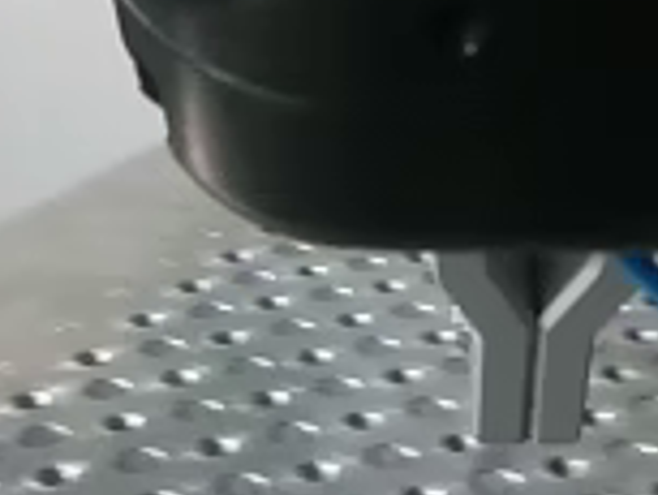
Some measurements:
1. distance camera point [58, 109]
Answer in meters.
1.510 meters from the camera.
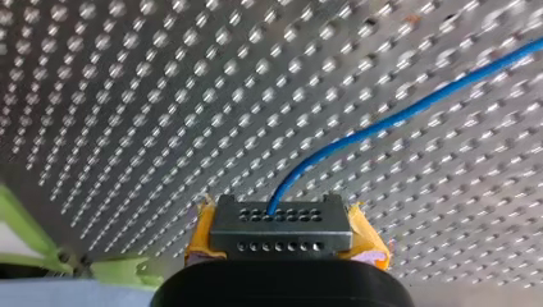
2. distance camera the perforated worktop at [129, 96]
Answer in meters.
0.267 meters from the camera.
